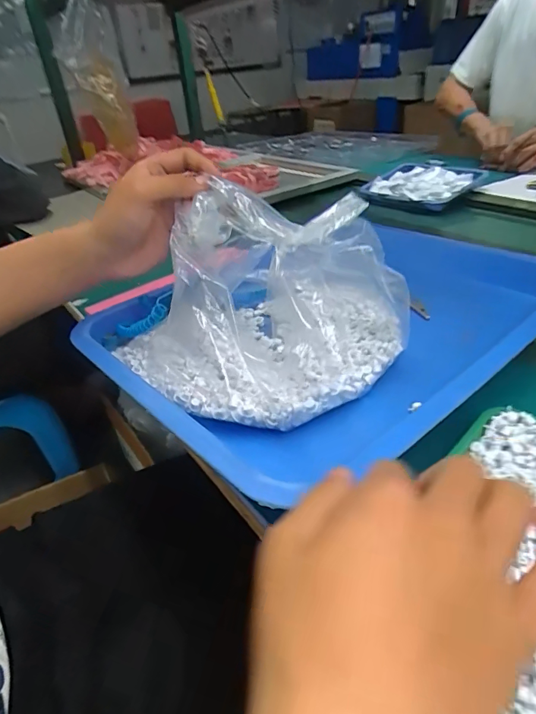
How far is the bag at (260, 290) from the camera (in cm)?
39.1
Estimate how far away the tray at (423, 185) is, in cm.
96.7
